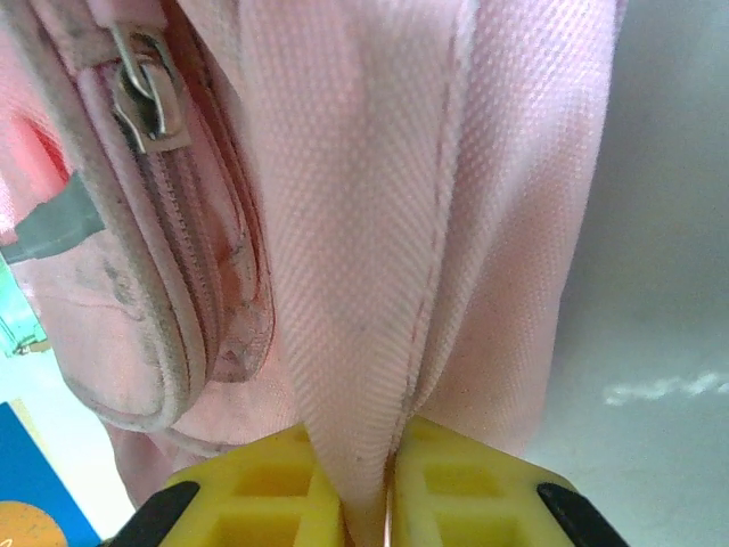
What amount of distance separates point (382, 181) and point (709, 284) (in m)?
0.057

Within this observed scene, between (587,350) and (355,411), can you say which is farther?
(587,350)

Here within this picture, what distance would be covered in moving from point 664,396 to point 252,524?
78mm

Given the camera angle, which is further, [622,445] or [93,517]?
[93,517]

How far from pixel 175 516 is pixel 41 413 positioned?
0.789 m

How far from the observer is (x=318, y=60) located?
1.96 inches

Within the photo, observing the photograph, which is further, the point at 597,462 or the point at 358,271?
the point at 597,462

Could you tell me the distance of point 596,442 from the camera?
10.3 cm

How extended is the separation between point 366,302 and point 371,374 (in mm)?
11

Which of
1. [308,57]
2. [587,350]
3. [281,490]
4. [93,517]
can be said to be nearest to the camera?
[308,57]

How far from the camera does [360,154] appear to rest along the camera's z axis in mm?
54

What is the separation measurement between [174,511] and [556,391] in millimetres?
82

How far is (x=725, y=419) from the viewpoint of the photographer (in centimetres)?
8.0

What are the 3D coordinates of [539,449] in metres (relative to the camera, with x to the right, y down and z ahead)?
(0.047, 0.046, 0.117)

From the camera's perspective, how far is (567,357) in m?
0.097

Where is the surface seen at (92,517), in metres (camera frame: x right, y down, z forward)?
(-0.402, 0.364, 0.660)

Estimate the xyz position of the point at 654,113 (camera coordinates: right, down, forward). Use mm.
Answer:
(43, -24, 66)

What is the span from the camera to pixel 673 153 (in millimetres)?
66

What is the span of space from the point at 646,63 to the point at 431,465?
0.067m

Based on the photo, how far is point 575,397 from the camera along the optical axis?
0.100m

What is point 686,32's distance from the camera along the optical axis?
60 mm

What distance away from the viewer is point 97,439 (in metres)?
0.696

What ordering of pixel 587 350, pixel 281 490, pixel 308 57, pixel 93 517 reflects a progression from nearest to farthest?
pixel 308 57
pixel 281 490
pixel 587 350
pixel 93 517
